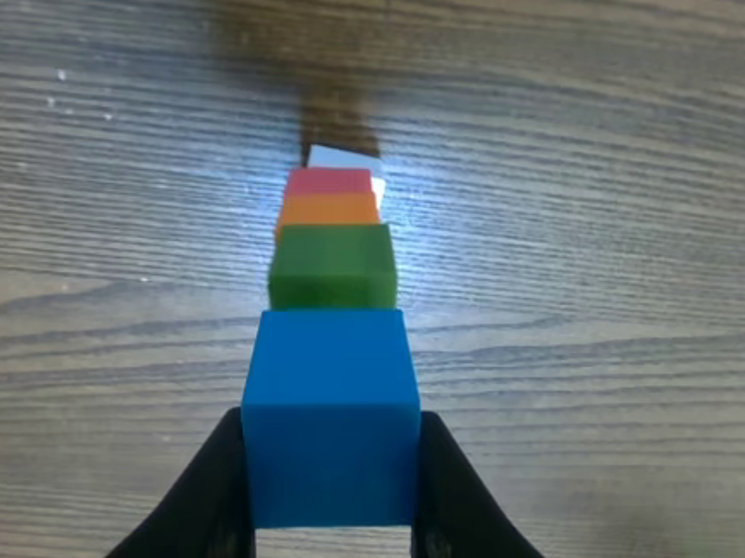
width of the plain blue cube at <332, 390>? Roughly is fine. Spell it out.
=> one inch
